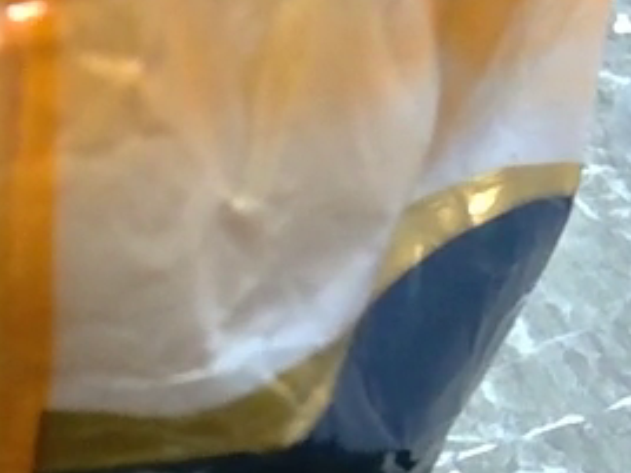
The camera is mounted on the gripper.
How far does the spot at pixel (x=410, y=262) lie from the point of view of this shot (mm)? ~64mm
Range to the spot at pixel (x=573, y=309) (mm)? ~486mm
Now find how far the spot at pixel (x=392, y=311) is from the spot at pixel (x=380, y=365). Report lengths in mm. ~3mm
Determine whether the spot at pixel (x=380, y=365) is positioned at a distance of less than 40mm from the camera. (Y/N) N
Give me the depth of the spot at pixel (x=392, y=311). Report lengths in mm. ~63mm
What's the 3D distance the spot at pixel (x=573, y=309) to the spot at pixel (x=514, y=445) (mm)? ~72mm
